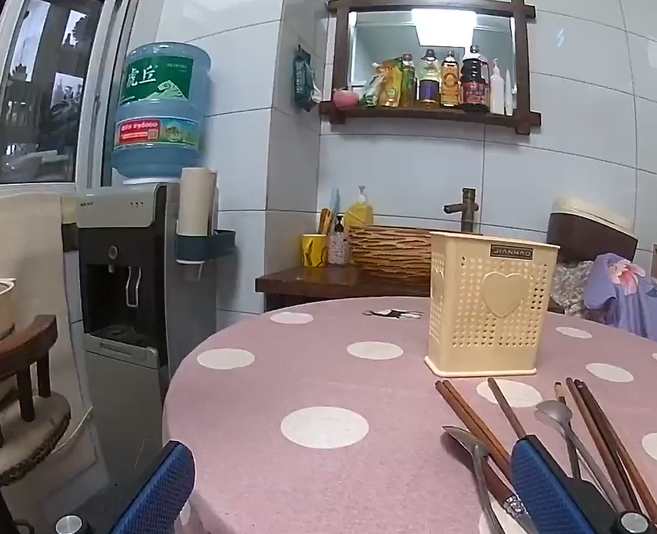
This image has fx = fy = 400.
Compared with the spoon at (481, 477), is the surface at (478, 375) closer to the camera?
No.
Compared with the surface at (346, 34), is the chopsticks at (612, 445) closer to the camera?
Yes.
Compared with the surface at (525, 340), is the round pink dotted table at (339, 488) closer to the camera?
Yes.
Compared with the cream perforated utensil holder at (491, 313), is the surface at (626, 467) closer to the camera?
Yes.
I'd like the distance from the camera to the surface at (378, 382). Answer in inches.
Roughly 15.4 inches.
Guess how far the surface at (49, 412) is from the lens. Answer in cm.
Looks like 46.6 centimetres.
